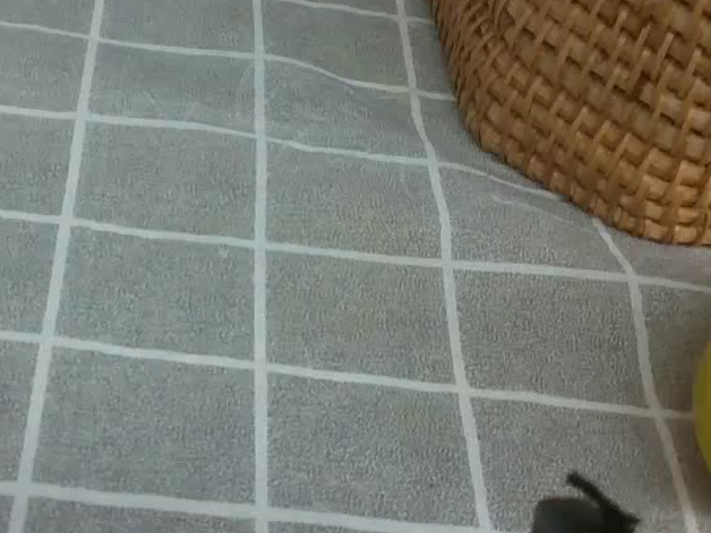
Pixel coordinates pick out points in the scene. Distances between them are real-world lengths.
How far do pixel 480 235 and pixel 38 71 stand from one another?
0.431ft

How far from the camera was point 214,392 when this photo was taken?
26.5 cm

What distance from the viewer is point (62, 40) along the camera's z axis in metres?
0.345

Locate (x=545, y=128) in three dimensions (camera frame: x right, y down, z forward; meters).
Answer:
(0.053, -0.039, 0.342)

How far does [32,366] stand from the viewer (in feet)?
0.844

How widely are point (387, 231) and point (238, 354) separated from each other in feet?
0.211

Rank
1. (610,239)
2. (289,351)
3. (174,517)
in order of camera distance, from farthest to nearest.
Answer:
(610,239) > (289,351) > (174,517)

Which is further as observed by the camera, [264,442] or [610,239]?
[610,239]

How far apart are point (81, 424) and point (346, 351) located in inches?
2.65

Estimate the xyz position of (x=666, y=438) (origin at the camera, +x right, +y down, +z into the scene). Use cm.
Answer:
(7.3, 4.1, 29.0)

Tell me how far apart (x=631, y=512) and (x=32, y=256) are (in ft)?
0.491

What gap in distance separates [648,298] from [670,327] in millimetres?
10

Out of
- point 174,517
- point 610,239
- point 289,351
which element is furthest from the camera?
point 610,239

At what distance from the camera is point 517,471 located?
0.887 feet

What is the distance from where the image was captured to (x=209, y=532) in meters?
0.238

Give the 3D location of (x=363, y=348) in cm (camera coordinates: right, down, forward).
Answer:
(0.2, 2.0, 28.6)

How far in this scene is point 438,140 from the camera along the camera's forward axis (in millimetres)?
355

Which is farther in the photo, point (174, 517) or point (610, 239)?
point (610, 239)

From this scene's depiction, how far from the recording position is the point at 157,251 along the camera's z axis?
292 millimetres

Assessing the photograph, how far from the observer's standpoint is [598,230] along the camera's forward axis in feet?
1.119

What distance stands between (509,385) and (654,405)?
0.037 m

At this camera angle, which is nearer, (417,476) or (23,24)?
(417,476)

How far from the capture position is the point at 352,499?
0.253 meters
